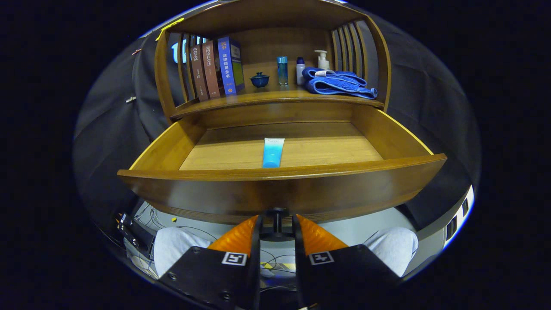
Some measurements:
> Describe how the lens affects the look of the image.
The wide fisheye lens bends straight edges into curves and leaves the corners of the image black.
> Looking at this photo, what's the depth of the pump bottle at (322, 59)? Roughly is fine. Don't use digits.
three hundred seventy-one millimetres
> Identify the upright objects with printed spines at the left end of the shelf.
They are books standing on the shelf.
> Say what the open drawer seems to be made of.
The open drawer seems to be made of wood.
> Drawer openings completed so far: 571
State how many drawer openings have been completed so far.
571 drawer openings have been completed so far.
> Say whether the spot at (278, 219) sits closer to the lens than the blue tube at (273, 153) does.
yes
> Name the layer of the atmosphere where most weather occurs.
The troposphere
